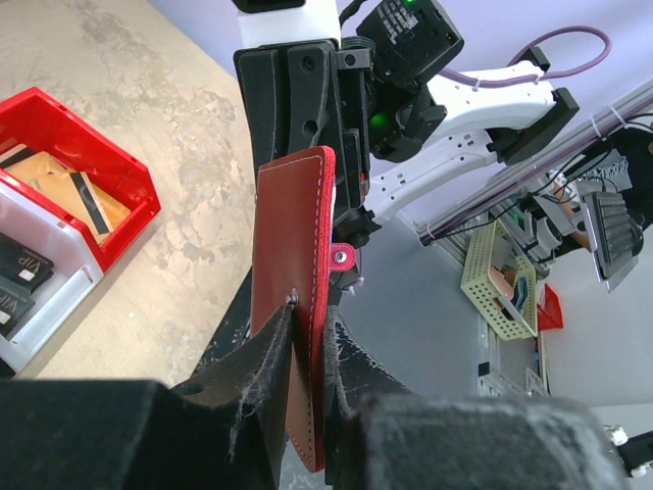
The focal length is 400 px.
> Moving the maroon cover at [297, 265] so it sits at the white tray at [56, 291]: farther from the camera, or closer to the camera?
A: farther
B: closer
A
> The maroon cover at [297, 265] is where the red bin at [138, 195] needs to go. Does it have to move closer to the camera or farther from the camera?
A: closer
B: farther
A
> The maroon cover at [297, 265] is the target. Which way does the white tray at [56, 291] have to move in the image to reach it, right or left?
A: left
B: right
B
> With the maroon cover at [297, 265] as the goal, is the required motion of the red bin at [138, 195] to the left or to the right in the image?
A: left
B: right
B
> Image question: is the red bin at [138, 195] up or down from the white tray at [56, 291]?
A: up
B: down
A
